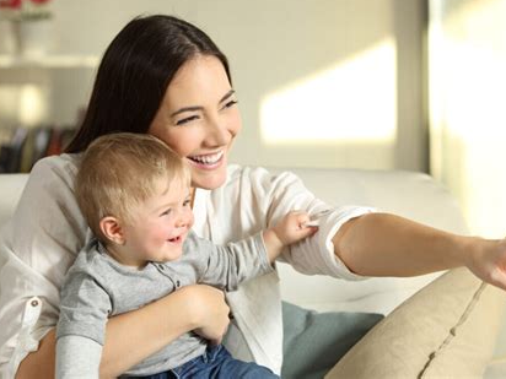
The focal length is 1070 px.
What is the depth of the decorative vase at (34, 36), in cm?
454.7
